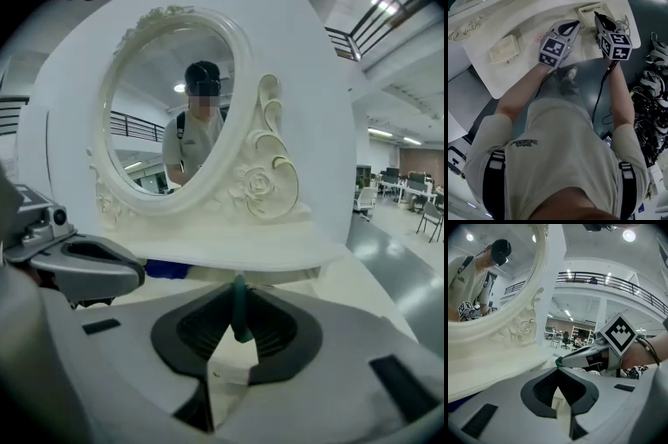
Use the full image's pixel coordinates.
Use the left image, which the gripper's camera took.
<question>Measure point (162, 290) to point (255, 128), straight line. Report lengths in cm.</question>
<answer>About 39.9 cm</answer>
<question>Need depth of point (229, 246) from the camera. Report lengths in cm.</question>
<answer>About 24.4 cm</answer>
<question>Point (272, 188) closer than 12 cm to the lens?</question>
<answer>No</answer>
